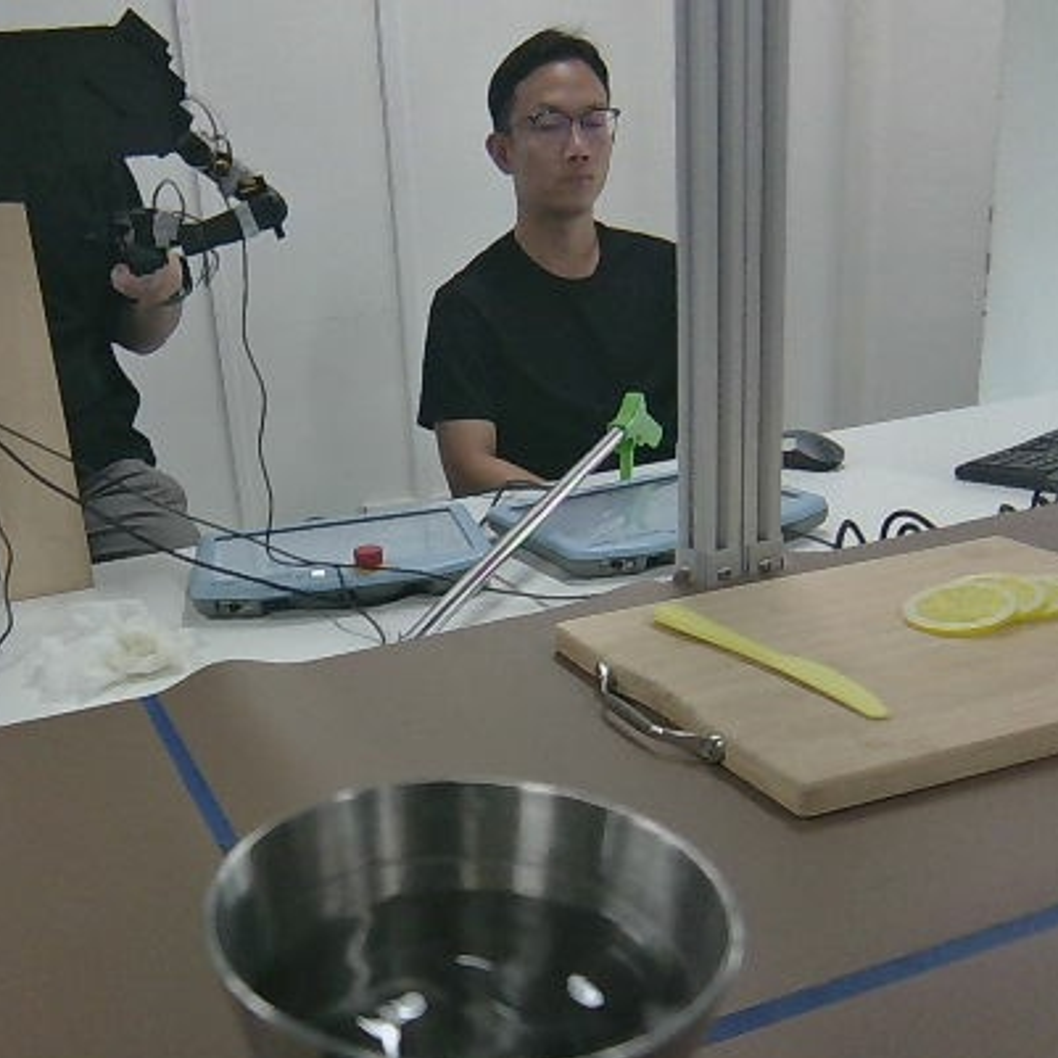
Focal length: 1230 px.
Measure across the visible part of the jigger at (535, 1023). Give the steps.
Actual size ≈ 3.8 cm
Edge pixels: (241, 1023), (705, 1023)
Size in the image = 705 - 241 = 464 px
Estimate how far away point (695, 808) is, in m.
0.55
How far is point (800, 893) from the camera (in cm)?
47.8
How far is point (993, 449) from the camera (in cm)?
149.1
